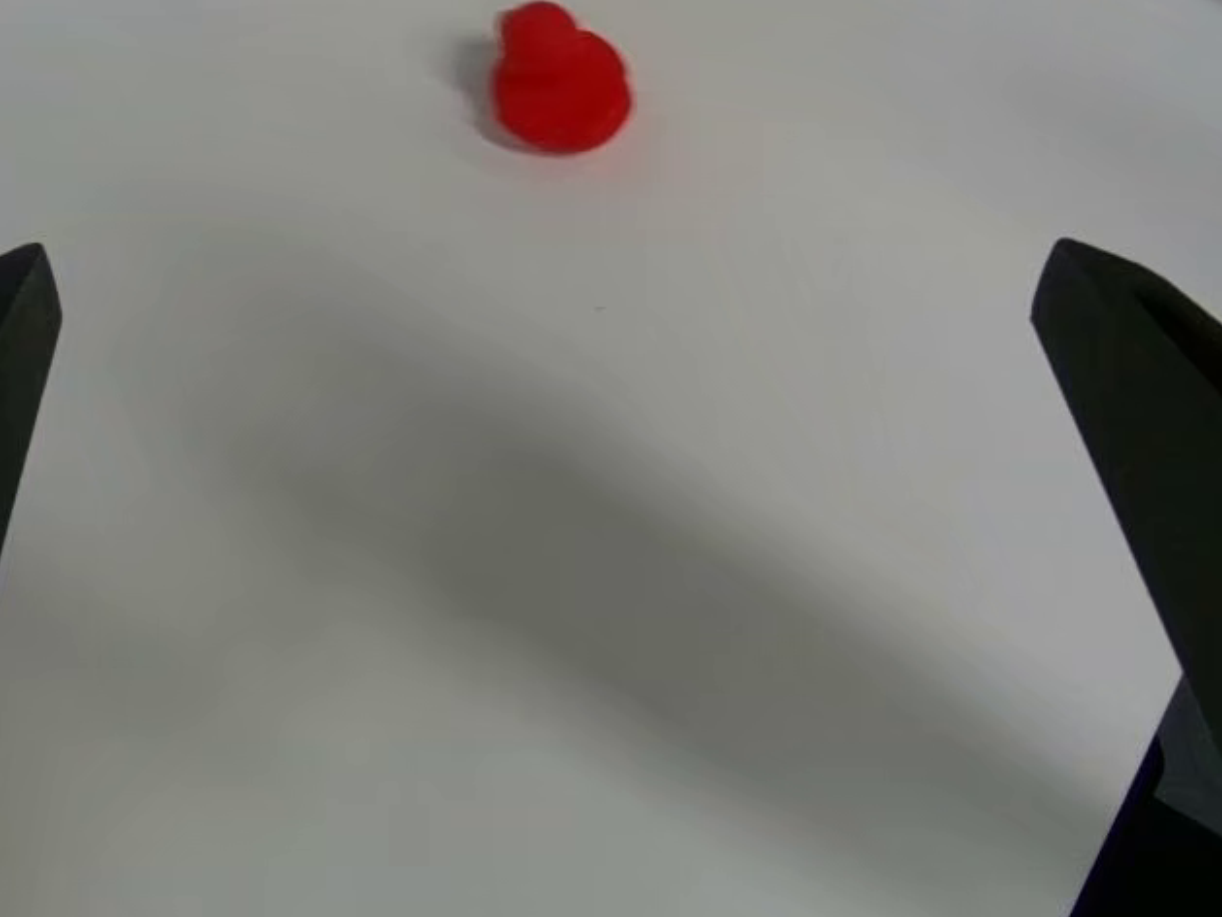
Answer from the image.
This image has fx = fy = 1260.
need width of the duck
In inches, please. Round it.
Answer: About 2 in.
Tell me the distance between the camera and the duck. In inches, please. Round it.
Answer: Its depth is about 16 in.
